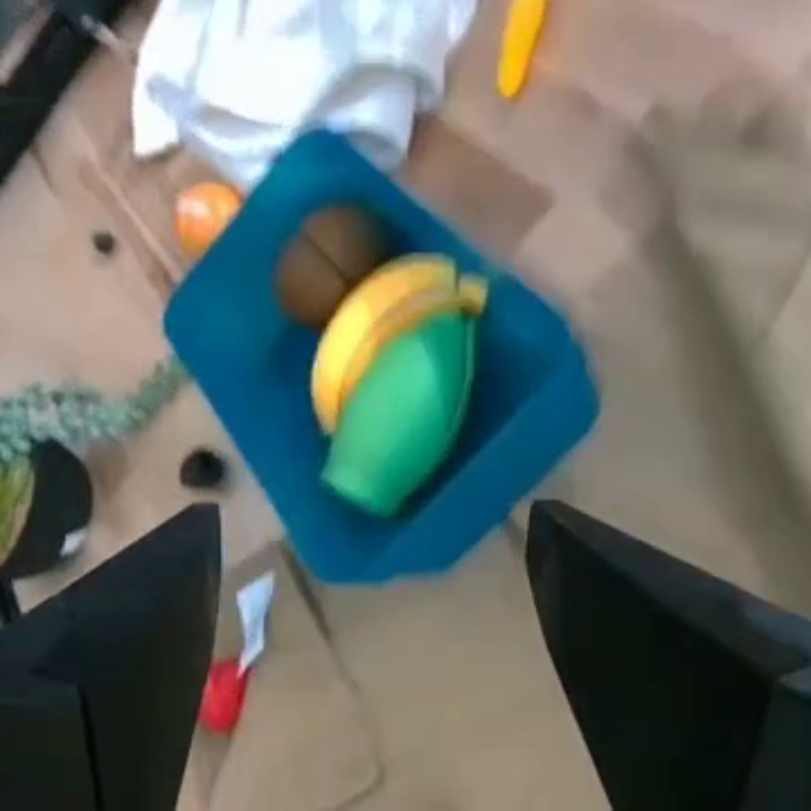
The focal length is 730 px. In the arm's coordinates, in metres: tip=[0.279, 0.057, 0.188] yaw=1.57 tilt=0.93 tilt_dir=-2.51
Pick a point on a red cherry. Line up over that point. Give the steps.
Red cherry: at (221, 701)
Spot straight below the gripper: (691, 607)
Error right in the picture ≈ -0.205 m
Error up in the picture ≈ -0.036 m
Picture right, in the arm's axes = (cos(yaw), sin(yaw)) = (cos(1.57), sin(1.57)) = (0.001, 1.000)
Picture up, in the arm's axes = (-sin(yaw), cos(yaw)) = (-1.000, 0.001)
Move = error right × picture right + error up × picture up = -0.205 × (0.001, 1.000) + (-0.036) × (-1.000, 0.001) = (0.036, -0.205) m
Goal = tip + move = (0.279, 0.057) + (0.036, -0.205) = (0.315, -0.148) m
Distance to move = √(0.036² + (-0.205)²) = 0.208 m
Lined up already (within 0.02 m)? 0.208 ≥ 0.02, so no
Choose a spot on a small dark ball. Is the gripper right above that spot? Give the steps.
Small dark ball: at (201, 471)
Spot straight below the gripper: (691, 607)
Error right in the picture ≈ -0.228 m
Error up in the picture ≈ 0.080 m
Picture right, in the arm's axes = (cos(yaw), sin(yaw)) = (cos(1.57), sin(1.57)) = (0.001, 1.000)
Picture up, in the arm's axes = (-sin(yaw), cos(yaw)) = (-1.000, 0.001)
Move = error right × picture right + error up × picture up = -0.228 × (0.001, 1.000) + 0.080 × (-1.000, 0.001) = (-0.080, -0.228) m
Goal = tip + move = (0.279, 0.057) + (-0.080, -0.228) = (0.199, -0.171) m
Distance to move = √((-0.080)² + (-0.228)²) = 0.242 m
Lined up (within 0.02 m)? 0.242 ≥ 0.02, so no
